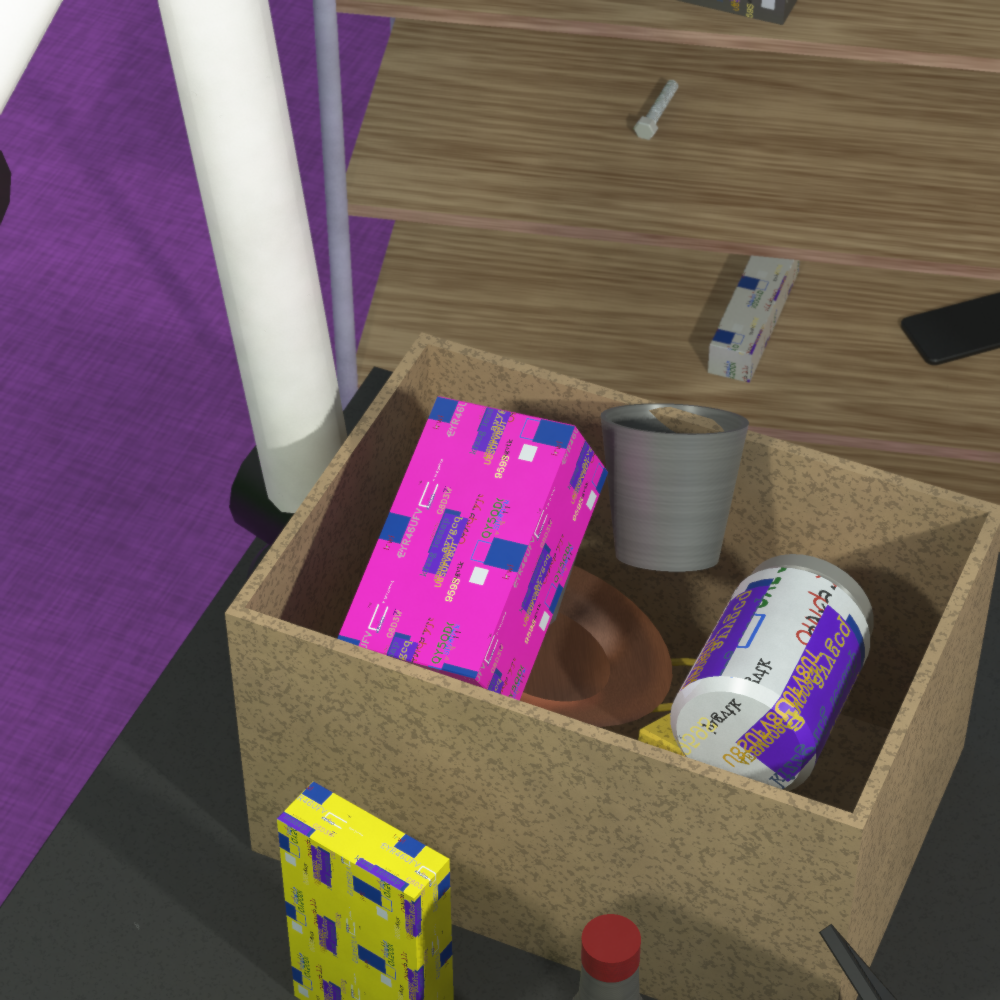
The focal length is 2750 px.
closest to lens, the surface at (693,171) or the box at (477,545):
The box at (477,545)
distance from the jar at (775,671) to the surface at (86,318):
1.76 meters
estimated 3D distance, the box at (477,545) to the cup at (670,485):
0.13 meters
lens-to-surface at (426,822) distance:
1.61 meters
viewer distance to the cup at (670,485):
1.60 meters
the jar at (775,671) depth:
1.53 meters
